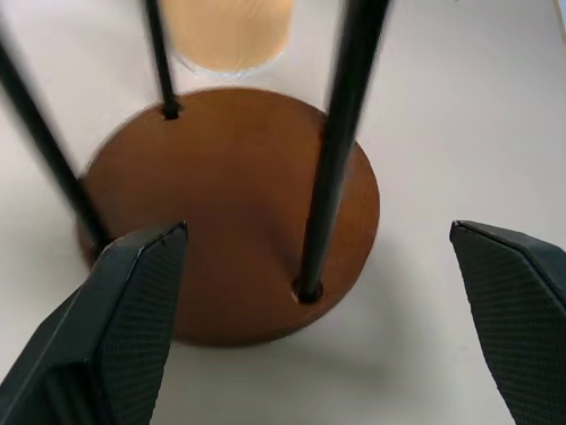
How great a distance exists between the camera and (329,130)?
85 millimetres

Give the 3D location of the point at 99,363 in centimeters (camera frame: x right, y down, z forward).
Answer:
(-2.5, 2.0, 6.0)

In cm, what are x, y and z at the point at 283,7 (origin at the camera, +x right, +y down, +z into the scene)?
(0.0, -8.9, 19.1)

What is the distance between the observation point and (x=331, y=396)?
125mm

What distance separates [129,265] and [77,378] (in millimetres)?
20

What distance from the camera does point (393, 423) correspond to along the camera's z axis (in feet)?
0.390

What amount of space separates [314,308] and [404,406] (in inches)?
1.38

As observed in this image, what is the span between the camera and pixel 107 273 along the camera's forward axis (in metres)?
0.072

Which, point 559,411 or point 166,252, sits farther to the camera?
point 166,252

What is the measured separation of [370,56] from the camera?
0.237 feet

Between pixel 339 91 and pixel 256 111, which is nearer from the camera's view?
pixel 339 91

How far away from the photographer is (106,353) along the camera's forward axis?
62 millimetres

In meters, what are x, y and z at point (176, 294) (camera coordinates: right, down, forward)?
(-0.023, 0.018, 0.096)

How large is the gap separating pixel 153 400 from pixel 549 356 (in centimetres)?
6.7

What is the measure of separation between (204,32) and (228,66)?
21mm

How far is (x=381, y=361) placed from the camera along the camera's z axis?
130mm

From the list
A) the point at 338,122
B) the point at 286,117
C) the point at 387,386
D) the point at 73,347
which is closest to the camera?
the point at 73,347

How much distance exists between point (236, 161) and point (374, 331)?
75mm

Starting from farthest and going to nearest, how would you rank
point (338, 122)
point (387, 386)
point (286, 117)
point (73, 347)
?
point (286, 117), point (387, 386), point (338, 122), point (73, 347)

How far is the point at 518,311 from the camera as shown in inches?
3.08

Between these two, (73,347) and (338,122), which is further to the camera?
(338,122)

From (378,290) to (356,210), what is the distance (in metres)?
0.028

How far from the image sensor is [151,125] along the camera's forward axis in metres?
0.171
